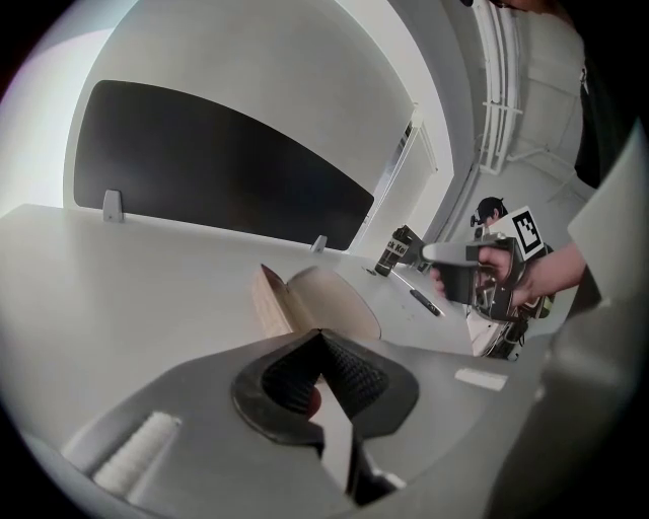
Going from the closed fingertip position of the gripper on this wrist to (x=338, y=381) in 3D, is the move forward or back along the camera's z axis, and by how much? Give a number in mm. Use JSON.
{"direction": "back", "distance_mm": 26}

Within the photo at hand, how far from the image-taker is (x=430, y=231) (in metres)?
1.54

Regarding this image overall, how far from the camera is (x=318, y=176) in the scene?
36.6cm

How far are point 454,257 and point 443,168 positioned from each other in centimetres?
178.5

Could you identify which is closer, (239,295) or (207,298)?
(207,298)

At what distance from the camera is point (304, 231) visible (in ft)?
1.46

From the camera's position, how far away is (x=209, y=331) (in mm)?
134

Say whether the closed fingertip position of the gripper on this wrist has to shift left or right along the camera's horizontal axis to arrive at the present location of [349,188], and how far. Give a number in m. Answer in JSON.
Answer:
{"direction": "right", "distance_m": 0.075}

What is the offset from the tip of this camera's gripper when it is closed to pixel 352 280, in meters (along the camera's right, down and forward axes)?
(0.079, 0.011, 0.321)

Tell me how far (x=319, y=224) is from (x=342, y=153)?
1.215 ft

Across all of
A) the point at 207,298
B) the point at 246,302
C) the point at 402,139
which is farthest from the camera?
the point at 402,139

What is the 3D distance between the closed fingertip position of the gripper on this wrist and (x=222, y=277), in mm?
195

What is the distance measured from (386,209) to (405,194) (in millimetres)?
283

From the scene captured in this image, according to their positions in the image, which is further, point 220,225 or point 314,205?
point 314,205

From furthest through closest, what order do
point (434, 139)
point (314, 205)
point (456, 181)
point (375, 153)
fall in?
point (456, 181)
point (434, 139)
point (375, 153)
point (314, 205)

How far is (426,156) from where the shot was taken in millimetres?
1061

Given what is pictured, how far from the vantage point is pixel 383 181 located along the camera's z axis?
927 millimetres

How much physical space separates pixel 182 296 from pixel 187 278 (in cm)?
3.7

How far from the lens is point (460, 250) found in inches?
6.25

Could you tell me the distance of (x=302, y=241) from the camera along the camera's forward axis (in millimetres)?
463

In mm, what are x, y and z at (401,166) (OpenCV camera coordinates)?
(545, -632, 901)

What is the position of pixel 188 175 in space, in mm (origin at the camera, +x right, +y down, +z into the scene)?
(-248, -152, 209)

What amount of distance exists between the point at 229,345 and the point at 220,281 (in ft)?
0.35

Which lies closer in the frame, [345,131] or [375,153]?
[345,131]

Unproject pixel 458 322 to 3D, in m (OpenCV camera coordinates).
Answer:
(0.640, 0.305, 0.545)

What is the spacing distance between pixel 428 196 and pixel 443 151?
0.50m

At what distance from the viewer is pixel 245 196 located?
29.8cm
